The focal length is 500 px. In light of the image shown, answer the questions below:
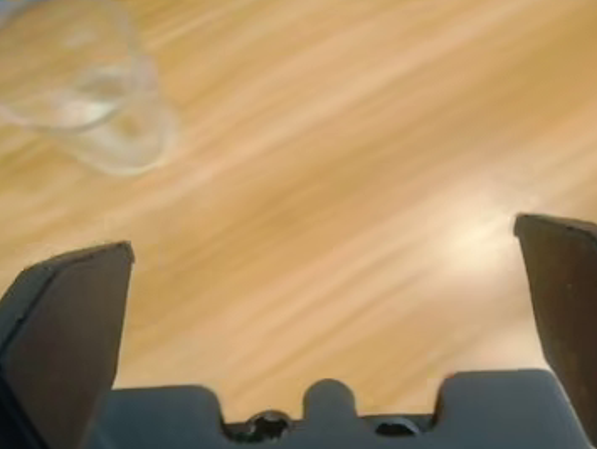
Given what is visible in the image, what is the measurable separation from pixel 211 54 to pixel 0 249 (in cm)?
17.4

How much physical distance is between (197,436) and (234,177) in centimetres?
27.1

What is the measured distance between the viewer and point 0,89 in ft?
1.065

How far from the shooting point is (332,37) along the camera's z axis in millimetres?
331

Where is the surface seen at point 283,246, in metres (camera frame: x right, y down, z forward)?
(-0.009, 0.014, 0.309)

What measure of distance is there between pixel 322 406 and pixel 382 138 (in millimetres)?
277

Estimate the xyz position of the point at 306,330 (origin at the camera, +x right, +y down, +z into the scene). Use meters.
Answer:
(0.005, 0.065, 0.300)

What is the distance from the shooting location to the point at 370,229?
0.310 meters

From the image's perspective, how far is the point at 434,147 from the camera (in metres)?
0.319

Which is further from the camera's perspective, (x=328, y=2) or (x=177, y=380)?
(x=328, y=2)

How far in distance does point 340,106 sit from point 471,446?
292mm

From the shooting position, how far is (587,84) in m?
0.325

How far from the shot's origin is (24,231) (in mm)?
312

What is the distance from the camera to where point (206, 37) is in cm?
33.1

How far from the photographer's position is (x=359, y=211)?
0.312 meters

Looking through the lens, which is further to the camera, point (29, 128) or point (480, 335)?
point (29, 128)

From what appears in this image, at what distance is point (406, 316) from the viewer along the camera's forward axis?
301 millimetres

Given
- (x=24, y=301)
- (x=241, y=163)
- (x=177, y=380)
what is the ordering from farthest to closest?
(x=241, y=163) → (x=177, y=380) → (x=24, y=301)

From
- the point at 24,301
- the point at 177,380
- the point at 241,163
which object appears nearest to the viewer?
the point at 24,301

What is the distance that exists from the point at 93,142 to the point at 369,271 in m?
0.186

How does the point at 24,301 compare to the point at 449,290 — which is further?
the point at 449,290

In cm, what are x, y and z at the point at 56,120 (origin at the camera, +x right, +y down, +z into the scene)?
(-14.7, -6.2, 32.1)

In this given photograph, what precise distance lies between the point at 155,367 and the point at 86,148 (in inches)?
5.49
